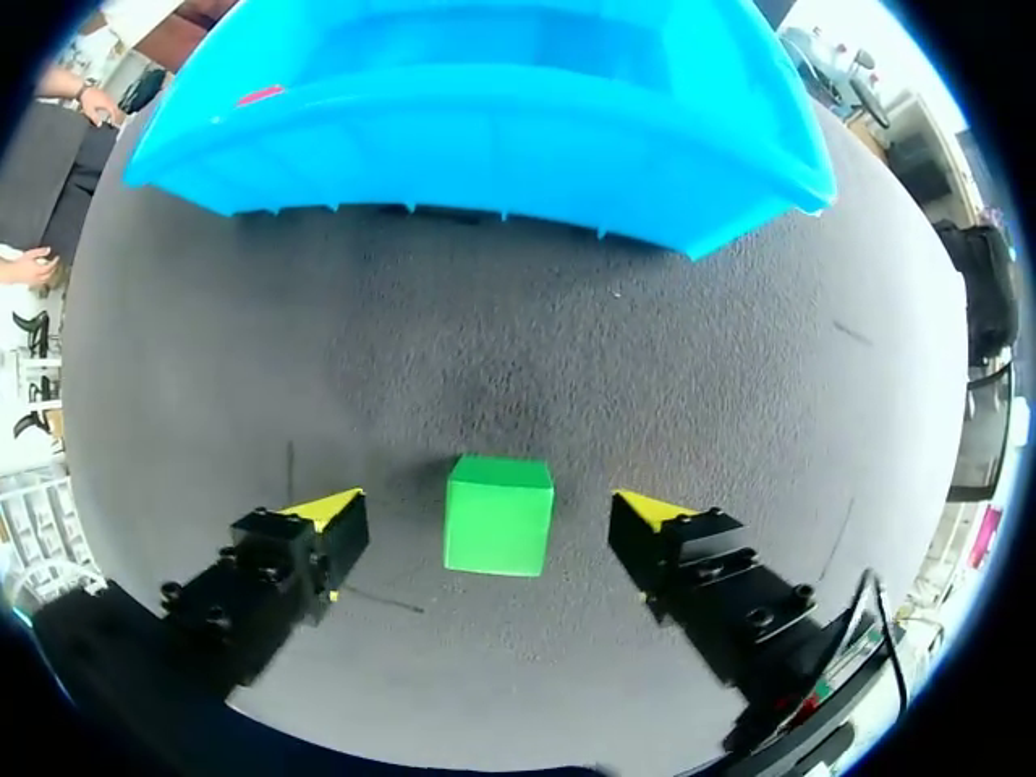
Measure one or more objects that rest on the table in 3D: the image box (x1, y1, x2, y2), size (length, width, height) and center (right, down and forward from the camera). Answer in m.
green cube: [444, 456, 554, 576], [0.032, 0.029, 0.030], [-0.005, 0.039, 0.104] m

